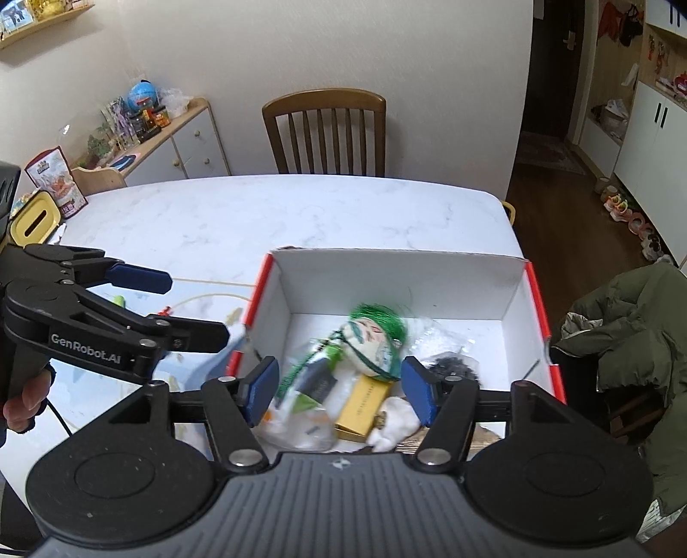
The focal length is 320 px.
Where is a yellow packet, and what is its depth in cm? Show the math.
Location: (365, 406)
Opposite edges: (347, 399), (376, 414)
Size in pixels = √((376 - 347)² + (414 - 399)²) = 33 px
True size ≈ 3.1 cm
Depth = focal length · true size / size in pixels = 320 · 3.1 / 33 = 30.1 cm
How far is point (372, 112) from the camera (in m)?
1.020
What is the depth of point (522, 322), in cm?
29.9
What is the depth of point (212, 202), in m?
0.613
